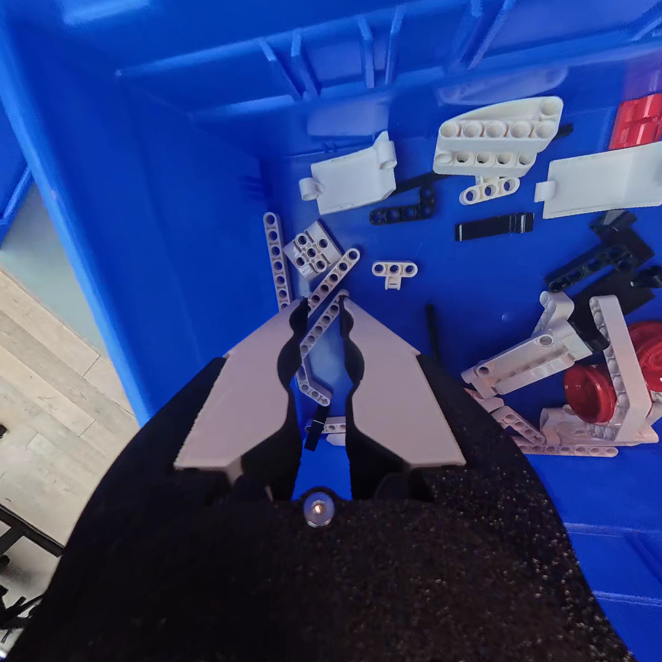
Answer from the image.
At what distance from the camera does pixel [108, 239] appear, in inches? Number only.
2.9
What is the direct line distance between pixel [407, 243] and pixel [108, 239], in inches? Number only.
5.0
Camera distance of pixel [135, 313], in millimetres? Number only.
82
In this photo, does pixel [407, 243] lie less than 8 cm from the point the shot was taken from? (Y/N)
N
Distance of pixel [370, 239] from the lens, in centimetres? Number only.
15.0
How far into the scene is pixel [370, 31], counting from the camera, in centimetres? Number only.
6.7
